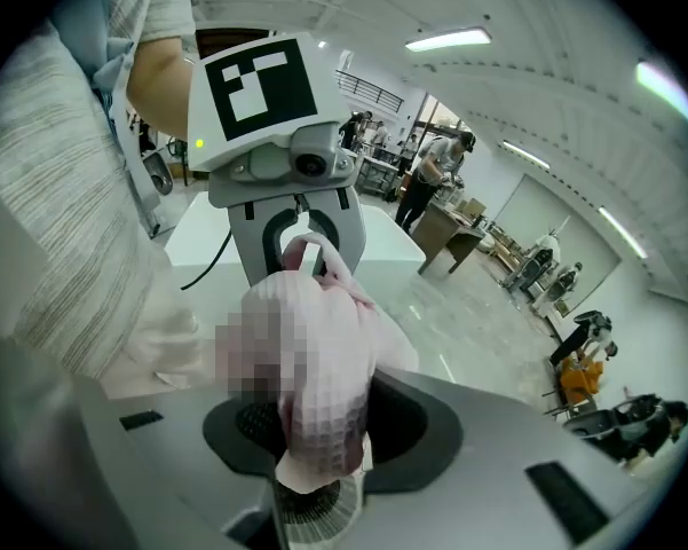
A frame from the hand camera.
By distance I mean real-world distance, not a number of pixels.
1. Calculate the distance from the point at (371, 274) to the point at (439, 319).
1.09 metres
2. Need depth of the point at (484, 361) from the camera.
1.38 metres
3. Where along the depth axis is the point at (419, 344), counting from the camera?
1.32 metres
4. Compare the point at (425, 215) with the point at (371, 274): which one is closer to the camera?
The point at (371, 274)
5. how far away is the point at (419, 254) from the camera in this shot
1.11 metres
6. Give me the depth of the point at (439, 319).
1.60 metres
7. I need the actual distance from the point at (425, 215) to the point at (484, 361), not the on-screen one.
1.73 metres
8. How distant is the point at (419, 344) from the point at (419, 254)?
0.75 metres
